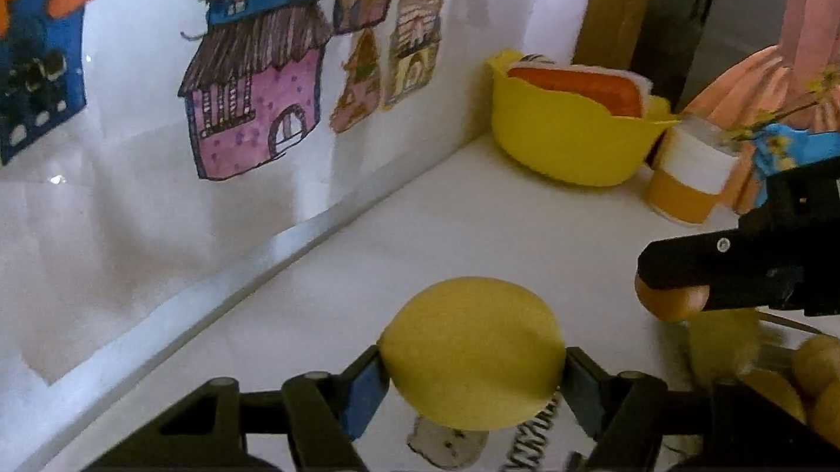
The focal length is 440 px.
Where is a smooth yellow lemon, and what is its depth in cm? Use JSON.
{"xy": [470, 353], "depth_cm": 12.5}
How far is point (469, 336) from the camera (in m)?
0.127
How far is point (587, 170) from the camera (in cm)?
41.1
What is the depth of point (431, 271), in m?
0.283
